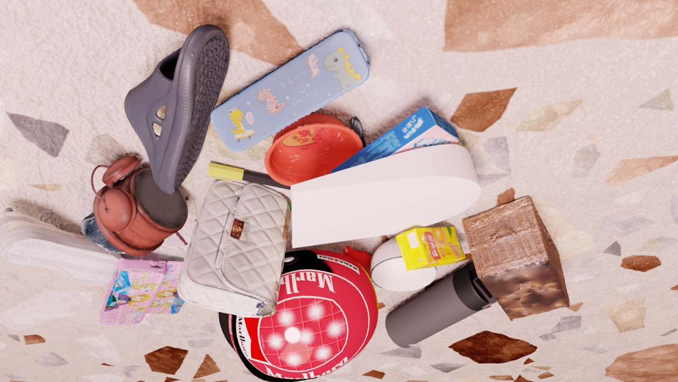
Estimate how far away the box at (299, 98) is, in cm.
57.2
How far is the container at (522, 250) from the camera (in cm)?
80.1
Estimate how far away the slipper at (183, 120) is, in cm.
58.0
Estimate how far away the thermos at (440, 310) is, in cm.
95.1
